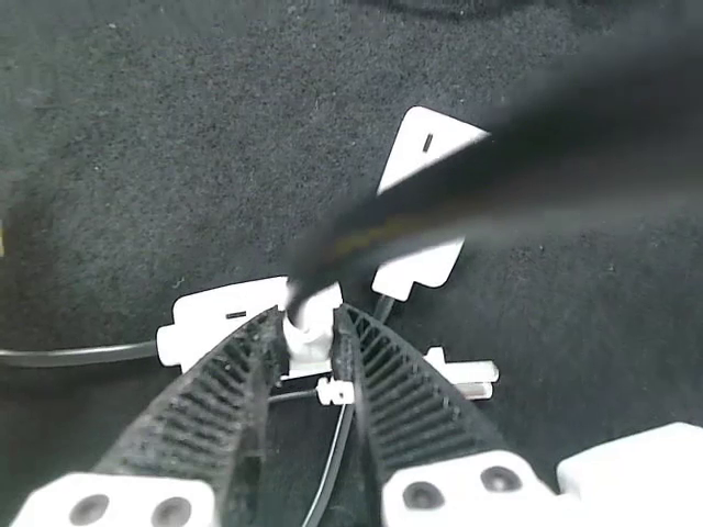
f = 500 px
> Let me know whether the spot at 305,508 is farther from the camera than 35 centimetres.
no
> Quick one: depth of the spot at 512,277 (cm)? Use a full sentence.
The spot at 512,277 sits 16.5 centimetres from the camera.
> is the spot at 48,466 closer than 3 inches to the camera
no
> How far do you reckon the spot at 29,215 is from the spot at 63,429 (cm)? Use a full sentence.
From the spot at 29,215 to the spot at 63,429 it is 7.0 centimetres.
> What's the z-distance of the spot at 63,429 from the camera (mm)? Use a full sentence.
In this image, the depth of the spot at 63,429 is roughly 158 millimetres.
